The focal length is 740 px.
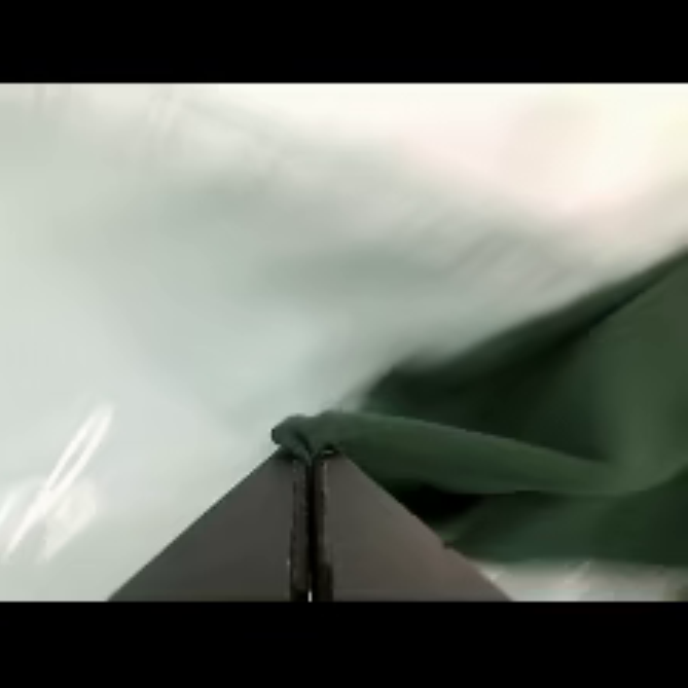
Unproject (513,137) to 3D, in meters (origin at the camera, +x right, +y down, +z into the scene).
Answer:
(0.069, -0.084, 0.303)

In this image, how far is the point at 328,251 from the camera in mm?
275

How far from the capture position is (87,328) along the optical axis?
23.9 cm

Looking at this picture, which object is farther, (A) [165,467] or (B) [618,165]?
(B) [618,165]

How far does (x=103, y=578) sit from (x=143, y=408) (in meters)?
0.061

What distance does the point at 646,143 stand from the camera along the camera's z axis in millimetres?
338

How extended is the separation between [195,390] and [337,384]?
5.6 cm

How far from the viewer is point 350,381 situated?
0.289 metres

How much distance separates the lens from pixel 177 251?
0.816ft

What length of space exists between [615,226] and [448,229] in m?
0.092

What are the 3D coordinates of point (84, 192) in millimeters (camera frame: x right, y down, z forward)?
(-82, -48, 232)

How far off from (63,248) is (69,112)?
41 millimetres

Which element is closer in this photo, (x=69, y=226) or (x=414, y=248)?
(x=69, y=226)

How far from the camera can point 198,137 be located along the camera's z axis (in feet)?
0.803

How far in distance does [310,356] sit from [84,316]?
8.3cm

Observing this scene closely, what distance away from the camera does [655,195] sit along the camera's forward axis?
0.348 metres

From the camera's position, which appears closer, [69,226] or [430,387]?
[69,226]

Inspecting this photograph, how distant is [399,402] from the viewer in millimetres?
300

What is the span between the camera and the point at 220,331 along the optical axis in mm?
261

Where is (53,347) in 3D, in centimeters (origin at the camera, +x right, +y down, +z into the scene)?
(-9.3, 0.1, 23.5)

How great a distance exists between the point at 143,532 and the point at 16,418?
0.060m
